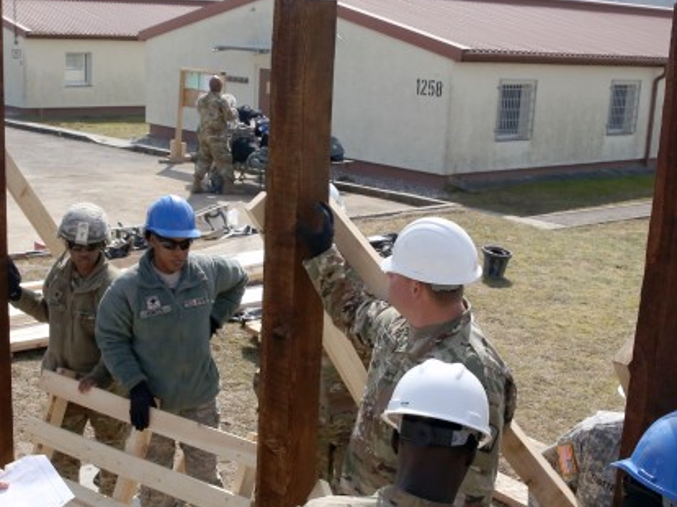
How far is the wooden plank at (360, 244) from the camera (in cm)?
381.0
